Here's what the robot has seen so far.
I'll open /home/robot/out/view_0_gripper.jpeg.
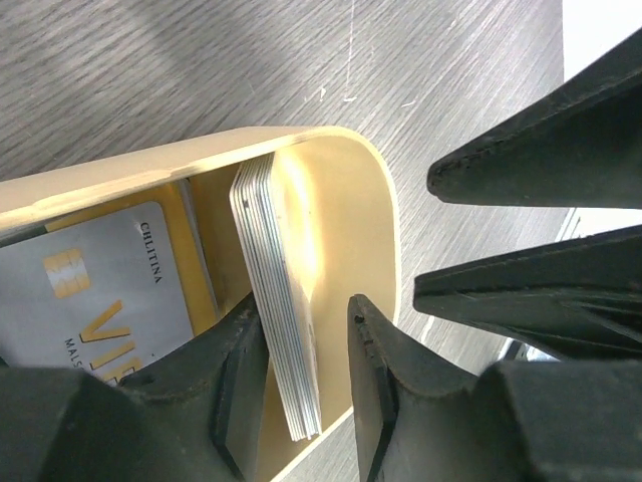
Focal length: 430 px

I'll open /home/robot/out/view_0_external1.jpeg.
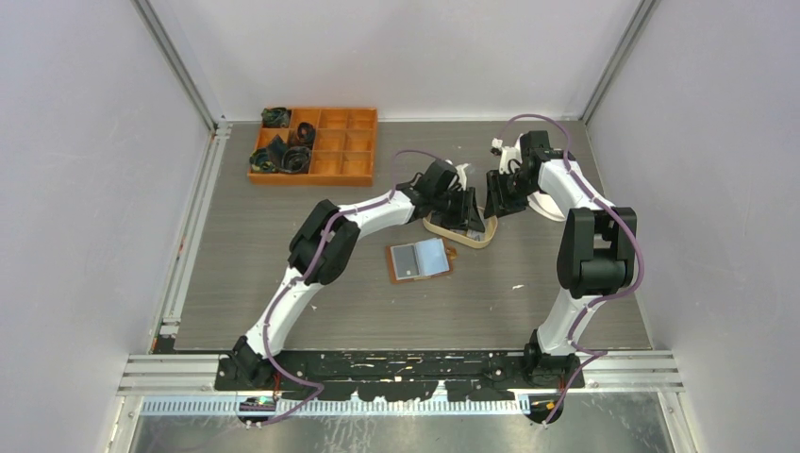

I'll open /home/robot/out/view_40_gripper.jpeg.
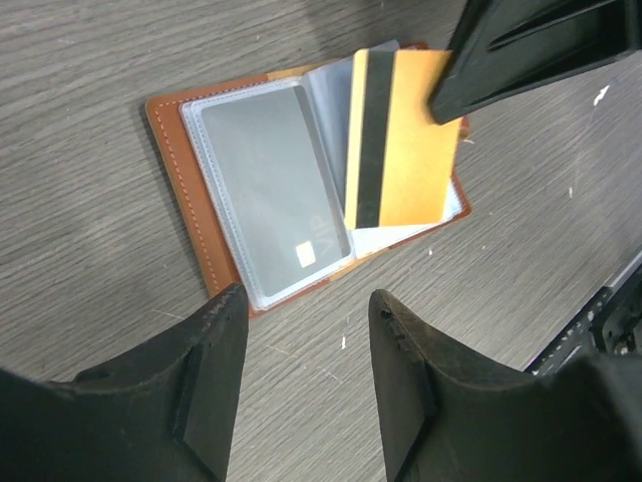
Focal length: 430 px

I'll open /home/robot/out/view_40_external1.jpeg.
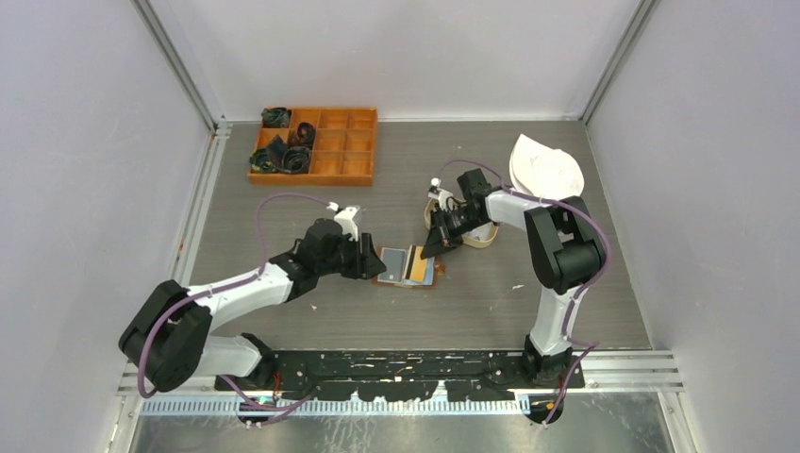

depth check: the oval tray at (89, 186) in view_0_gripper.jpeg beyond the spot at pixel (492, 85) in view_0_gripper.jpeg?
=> no
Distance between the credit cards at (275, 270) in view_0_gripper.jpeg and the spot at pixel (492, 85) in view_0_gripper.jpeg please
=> 246 millimeters
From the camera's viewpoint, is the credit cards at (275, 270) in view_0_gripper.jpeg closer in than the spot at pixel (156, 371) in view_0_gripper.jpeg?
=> no
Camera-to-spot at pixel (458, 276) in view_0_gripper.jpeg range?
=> 101 millimeters or so.
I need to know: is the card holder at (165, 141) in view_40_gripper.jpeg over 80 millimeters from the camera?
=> yes
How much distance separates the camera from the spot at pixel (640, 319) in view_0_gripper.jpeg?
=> Somewhere near 87 millimeters.
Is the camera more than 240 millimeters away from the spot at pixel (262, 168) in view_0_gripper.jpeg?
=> no
